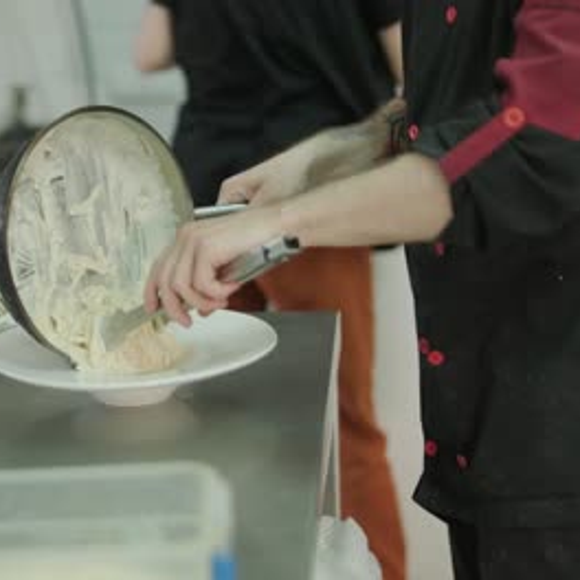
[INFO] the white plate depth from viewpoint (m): 2.0
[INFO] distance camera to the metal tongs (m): 1.9
